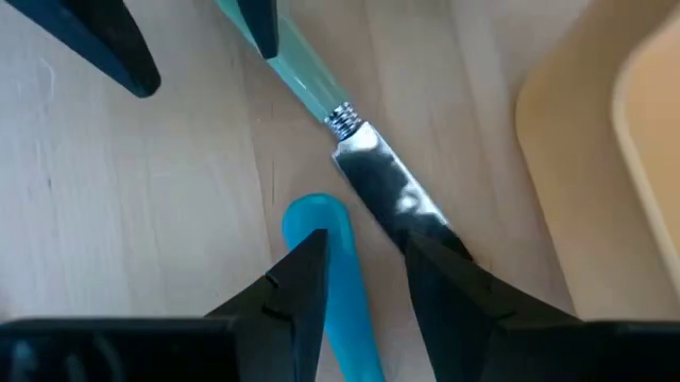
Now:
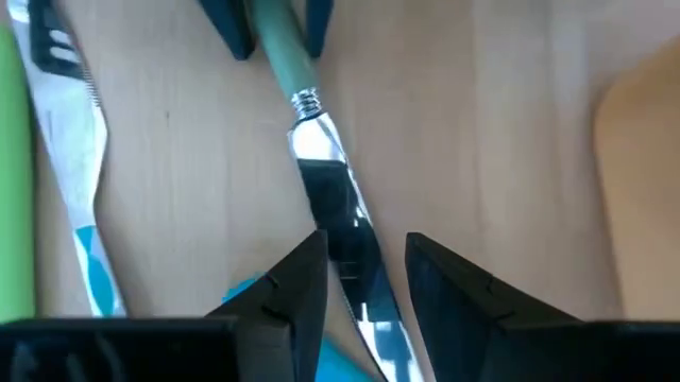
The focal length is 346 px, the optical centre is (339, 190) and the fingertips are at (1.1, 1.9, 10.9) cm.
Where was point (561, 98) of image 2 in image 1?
[479, 99]
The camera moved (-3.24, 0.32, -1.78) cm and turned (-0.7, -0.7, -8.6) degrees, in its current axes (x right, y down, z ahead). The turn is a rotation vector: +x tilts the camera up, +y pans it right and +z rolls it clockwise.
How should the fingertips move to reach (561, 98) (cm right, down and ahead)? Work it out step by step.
Same point in image 1: (479, 99)
Lens distortion: small
With the camera's turn undone = (479, 99) rotated by (0.7, 0.7, 8.6) degrees = (497, 116)
Parallax in x = 497 - 561 = -64 px
Pixels from centre = 497 - 339 = 158 px
Depth = (focal length · move right - pixels from centre · move ahead) / parallax = (346 · (-3.24) - 158 · (-1.78)) / (-64) = (-1121.04 - (-281.24)) / (-64) = -839.8 / (-64) = 13.1 cm
Right of the camera = (x - centre x) · depth / focal length = (561 - 339) · 13.1 / 346 = 8.4 cm
Down from the camera = (y - centre y) · depth / focal length = (98 - 190) · 13.1 / 346 = -3.5 cm
From the fingertips = (right, down, depth) - fingertips = (8.4, -3.5, 13.1) - (1.1, 1.9, 10.9) = (7.3, -5.4, 2.2) cm
Between the fingers? no
